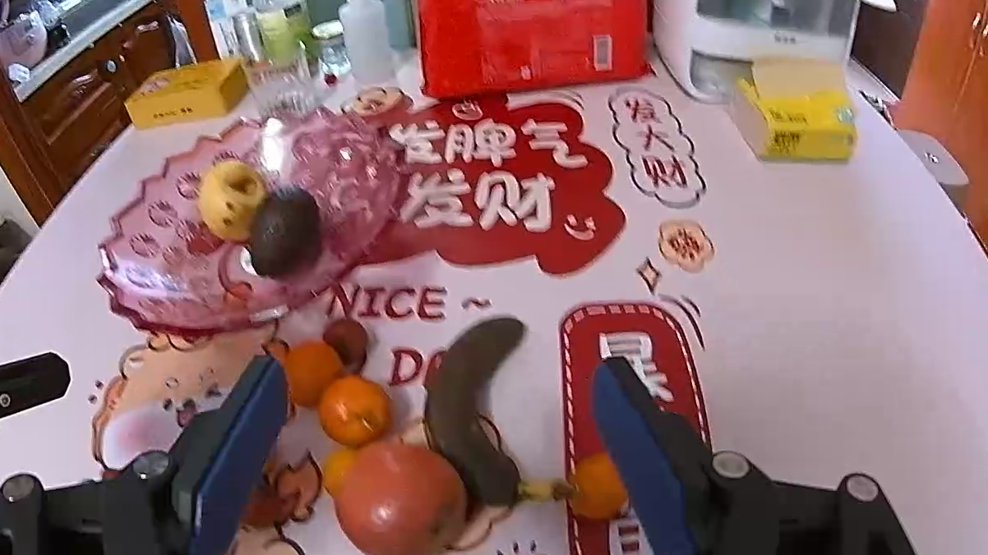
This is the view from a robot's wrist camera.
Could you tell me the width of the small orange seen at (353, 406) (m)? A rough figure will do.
0.04 m
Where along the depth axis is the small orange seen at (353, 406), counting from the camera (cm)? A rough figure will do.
28 cm
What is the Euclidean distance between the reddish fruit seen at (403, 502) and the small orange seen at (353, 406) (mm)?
79 mm
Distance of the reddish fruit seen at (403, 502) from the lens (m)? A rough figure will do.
0.21 m
